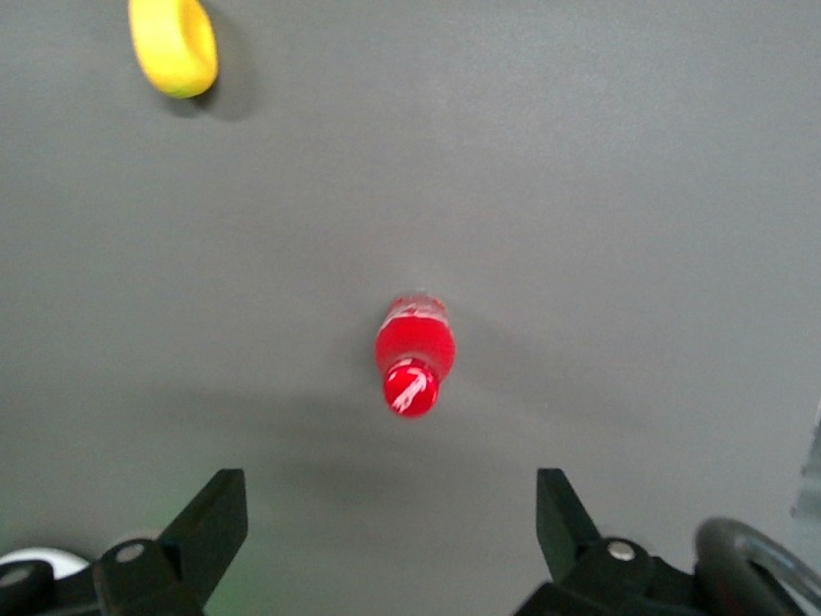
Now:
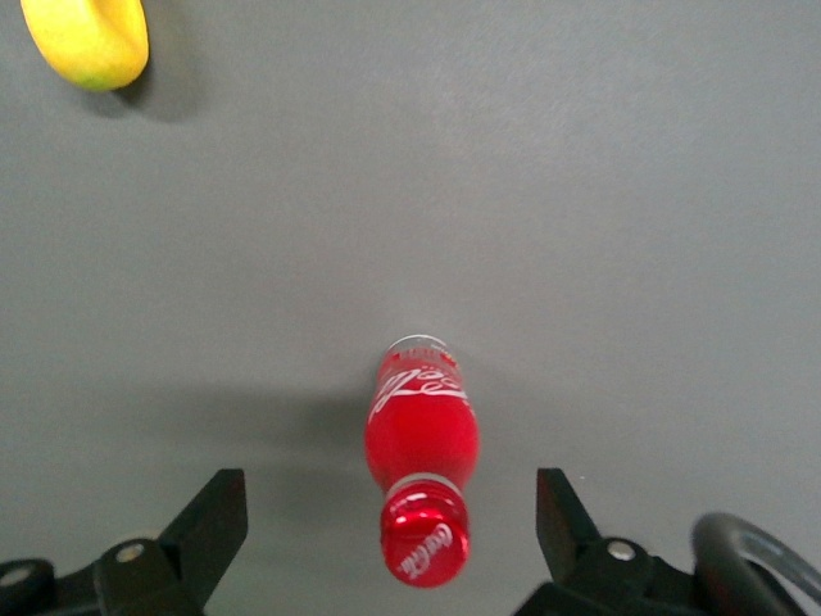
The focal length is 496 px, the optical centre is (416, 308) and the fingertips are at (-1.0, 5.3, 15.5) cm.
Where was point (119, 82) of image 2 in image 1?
[196, 92]
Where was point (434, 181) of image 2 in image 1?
[431, 168]
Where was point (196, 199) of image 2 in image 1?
[248, 181]
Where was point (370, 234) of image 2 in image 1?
[380, 209]
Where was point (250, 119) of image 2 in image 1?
[291, 119]
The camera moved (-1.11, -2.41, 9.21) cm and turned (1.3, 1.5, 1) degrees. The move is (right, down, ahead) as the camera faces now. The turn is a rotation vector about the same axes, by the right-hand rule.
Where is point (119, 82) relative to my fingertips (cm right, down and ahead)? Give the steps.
In image 1: (196, 92)
Lens distortion: small
Corrected for the turn = (196, 92) rotated by (-1.3, -1.5, -1) degrees = (179, 107)
Parallax in x = 179 - 119 = 60 px
Pixels from centre = 179 - 416 = -237 px
Depth = (focal length * move right - pixels from centre * move ahead) / parallax = (496 * (-1.11) - (-237) * 9.21) / 60 = (-550.56 - (-2182.77)) / 60 = 1632.21 / 60 = 27.2 cm
Right of the camera: about -16.5 cm
Down from the camera: about -12.6 cm
Offset = (right, down, depth) - fingertips = (-16.5, -12.6, 27.2) - (-1.0, 5.3, 15.5) = (-15.5, -17.9, 11.7) cm
Would closing now pinch that exact spot? no
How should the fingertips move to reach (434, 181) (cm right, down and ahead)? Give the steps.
In image 1: (431, 168)
Lens distortion: small
Corrected for the turn = (431, 168) rotated by (-1.3, -1.5, -1) degrees = (416, 180)
Parallax in x = 416 - 434 = -18 px
Pixels from centre = 416 - 416 = 0 px
Depth = (focal length * move right - pixels from centre * move ahead) / parallax = (496 * (-1.11) - 0 * 9.21) / (-18) = (-550.56 - 0) / (-18) = -550.56 / (-18) = 30.6 cm
Right of the camera = (x - centre x) * depth / focal length = (434 - 416) * 30.6 / 496 = 1.1 cm
Down from the camera = (y - centre y) * depth / focal length = (181 - 308) * 30.6 / 496 = -7.8 cm
Offset = (right, down, depth) - fingertips = (1.1, -7.8, 30.6) - (-1.0, 5.3, 15.5) = (2.1, -13.1, 15.1) cm
Would closing now pinch that exact spot? no
